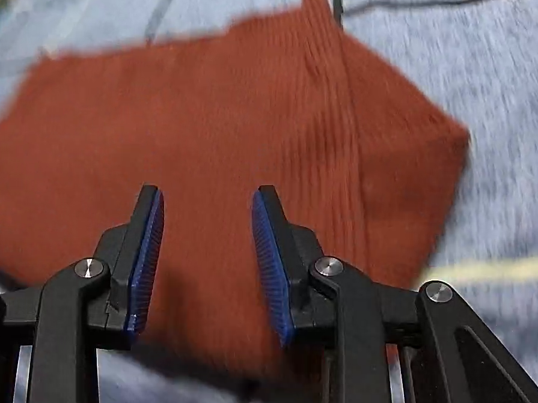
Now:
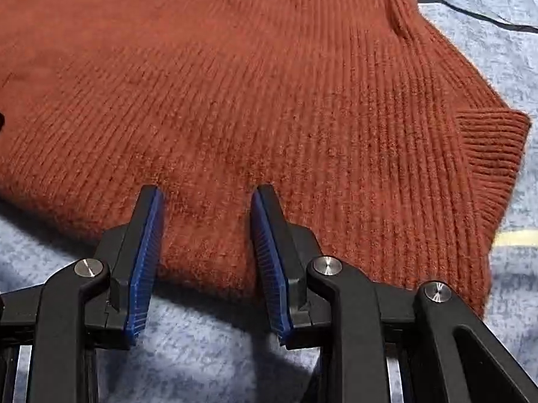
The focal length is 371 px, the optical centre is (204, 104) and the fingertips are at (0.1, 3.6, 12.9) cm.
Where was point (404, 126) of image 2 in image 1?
[316, 183]
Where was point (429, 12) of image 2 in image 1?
[363, 27]
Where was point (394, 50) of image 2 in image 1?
[306, 99]
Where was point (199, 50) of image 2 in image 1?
[151, 138]
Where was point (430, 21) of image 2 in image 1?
[362, 38]
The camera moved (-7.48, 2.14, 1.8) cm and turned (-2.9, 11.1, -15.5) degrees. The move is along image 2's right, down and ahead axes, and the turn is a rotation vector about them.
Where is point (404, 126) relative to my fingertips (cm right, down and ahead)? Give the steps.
Same point in image 1: (316, 183)
Lens distortion: too large to triangulate
Depth ≈ 12.9 cm
Right of the camera ≈ 7.8 cm
Down from the camera ≈ 0.8 cm
From the fingertips = (right, down, depth) - fingertips = (7.8, 0.8, 12.9) - (0.1, 3.6, 12.9) = (7.7, -2.8, 0.0) cm
Between the fingers? no
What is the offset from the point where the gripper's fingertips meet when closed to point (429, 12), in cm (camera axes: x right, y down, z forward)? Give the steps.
Same point in image 1: (363, 27)
Lens distortion: too large to triangulate
Depth ≈ 19.8 cm
Right of the camera ≈ 14.3 cm
Down from the camera ≈ -5.8 cm
From the fingertips = (right, down, depth) - fingertips = (14.3, -5.8, 19.8) - (0.1, 3.6, 12.9) = (14.2, -9.4, 6.9) cm
Between the fingers? no
